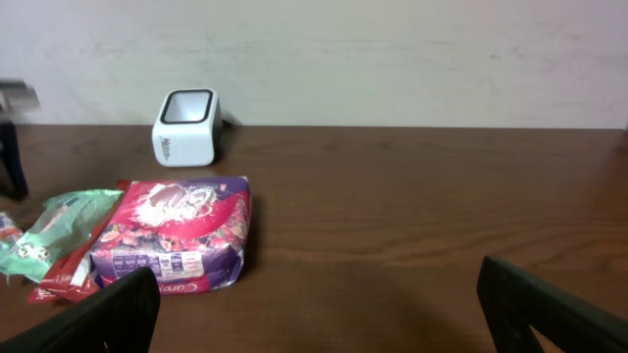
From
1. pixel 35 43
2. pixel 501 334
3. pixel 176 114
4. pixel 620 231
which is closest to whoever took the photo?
pixel 501 334

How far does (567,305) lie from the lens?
6.4 centimetres

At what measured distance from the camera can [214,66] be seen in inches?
22.17

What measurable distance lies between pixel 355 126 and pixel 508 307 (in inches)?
21.47

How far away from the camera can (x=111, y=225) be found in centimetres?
28.7

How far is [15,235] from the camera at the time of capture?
30.8 cm

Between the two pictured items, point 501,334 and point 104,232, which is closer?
point 501,334

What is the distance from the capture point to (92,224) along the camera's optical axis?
1.080ft

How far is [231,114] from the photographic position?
0.609 metres

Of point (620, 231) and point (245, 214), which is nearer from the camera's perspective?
point (245, 214)

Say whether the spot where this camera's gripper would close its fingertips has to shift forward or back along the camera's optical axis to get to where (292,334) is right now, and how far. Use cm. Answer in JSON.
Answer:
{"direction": "forward", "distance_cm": 16.0}

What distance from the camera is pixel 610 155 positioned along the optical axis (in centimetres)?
50.3

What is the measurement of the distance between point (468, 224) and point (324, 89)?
13.29 inches

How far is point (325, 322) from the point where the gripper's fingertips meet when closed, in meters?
0.191

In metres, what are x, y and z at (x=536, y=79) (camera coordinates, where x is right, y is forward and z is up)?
(0.395, 0.553, 0.167)

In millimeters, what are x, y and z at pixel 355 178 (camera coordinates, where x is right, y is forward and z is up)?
(63, 451, -6)

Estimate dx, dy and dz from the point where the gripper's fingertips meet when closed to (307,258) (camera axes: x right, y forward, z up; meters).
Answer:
(-0.003, 0.230, -0.050)

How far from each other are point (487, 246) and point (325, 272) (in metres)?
0.176

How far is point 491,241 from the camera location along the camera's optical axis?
0.342 meters

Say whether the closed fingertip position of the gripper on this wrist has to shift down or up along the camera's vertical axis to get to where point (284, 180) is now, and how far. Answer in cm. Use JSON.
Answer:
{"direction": "up", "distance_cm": 2.7}

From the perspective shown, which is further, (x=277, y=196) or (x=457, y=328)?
(x=277, y=196)

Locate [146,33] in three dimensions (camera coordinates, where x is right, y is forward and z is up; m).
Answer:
(-0.281, 0.539, 0.241)

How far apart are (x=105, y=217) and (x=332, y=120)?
15.83 inches

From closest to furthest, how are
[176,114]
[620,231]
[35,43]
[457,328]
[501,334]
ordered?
1. [501,334]
2. [457,328]
3. [620,231]
4. [176,114]
5. [35,43]

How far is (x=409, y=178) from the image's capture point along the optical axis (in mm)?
450

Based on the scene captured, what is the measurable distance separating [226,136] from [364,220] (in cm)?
32.0

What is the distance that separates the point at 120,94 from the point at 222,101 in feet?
0.638
